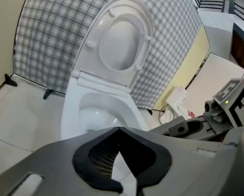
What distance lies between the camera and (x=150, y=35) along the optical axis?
0.384 m

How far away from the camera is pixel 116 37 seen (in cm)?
37.7

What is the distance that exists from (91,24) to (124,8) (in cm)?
18.9

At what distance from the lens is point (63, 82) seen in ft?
2.094

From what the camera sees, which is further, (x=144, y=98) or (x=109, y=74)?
(x=144, y=98)

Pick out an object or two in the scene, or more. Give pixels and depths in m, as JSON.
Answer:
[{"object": "bowl", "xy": [94, 115], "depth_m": 0.467}]

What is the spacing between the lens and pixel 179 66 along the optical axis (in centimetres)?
102.6

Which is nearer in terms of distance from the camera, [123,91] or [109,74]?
[109,74]

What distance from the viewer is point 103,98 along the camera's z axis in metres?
0.429

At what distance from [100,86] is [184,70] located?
138.1cm

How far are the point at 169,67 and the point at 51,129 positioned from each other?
1.380 meters

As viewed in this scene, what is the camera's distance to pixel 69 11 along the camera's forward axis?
1.024ft

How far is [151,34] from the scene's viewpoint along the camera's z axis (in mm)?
382

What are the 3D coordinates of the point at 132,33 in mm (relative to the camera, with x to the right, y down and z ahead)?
(71, -379, 394)

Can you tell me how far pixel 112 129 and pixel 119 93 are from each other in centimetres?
36.3

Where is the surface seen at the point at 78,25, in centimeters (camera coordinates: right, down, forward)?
(-30.3, -50.6, 39.5)

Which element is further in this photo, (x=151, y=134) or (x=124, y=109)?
(x=124, y=109)

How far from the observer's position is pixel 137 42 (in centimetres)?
43.2
